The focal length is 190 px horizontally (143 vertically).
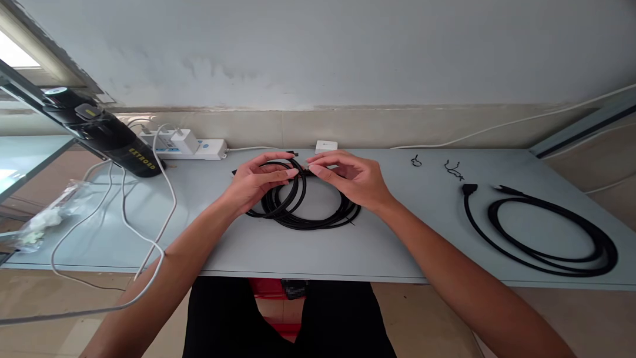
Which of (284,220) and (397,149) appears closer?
(284,220)

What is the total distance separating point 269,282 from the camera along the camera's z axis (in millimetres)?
488

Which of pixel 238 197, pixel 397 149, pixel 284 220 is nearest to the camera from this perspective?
pixel 238 197

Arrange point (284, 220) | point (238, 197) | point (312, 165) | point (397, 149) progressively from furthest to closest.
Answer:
point (397, 149) > point (284, 220) > point (312, 165) > point (238, 197)

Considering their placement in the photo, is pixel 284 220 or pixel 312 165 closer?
pixel 312 165

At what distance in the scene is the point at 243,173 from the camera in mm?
294

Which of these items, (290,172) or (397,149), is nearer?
(290,172)

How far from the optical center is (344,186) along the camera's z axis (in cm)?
27.9

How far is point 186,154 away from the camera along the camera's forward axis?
41.0cm

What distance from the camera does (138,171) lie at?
0.373m

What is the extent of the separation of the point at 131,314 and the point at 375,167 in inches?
16.21

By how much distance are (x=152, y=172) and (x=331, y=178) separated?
1.404 feet

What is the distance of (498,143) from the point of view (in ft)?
1.901

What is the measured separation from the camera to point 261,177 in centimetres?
27.2

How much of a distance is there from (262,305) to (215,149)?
0.933 m

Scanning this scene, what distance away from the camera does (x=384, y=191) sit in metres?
0.301

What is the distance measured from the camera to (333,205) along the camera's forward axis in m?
0.369

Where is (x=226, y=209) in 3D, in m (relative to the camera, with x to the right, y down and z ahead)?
(-0.141, 0.063, 0.264)

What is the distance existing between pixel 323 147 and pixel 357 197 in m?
0.239

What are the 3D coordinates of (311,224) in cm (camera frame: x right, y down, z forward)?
(-1.3, 11.2, 34.0)

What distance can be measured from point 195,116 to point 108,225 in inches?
14.56

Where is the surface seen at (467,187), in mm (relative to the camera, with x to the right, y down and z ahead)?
(297, 27, 446)

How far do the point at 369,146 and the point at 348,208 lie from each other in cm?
25.2
